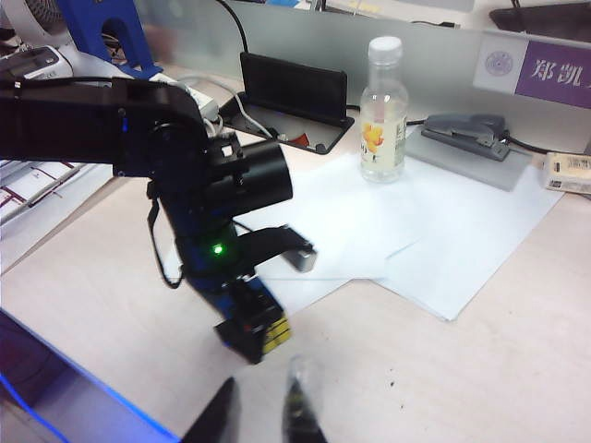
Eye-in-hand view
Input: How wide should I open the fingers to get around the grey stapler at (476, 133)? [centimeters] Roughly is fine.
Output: 5 centimeters
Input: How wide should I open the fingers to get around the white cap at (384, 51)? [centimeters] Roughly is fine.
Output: 4 centimeters
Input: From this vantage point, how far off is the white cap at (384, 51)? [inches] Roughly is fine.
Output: 20 inches
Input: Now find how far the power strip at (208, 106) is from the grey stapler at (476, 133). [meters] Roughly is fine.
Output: 0.47 meters
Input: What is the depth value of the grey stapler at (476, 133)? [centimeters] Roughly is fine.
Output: 66 centimeters
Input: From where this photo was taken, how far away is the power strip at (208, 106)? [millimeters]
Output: 781 millimeters
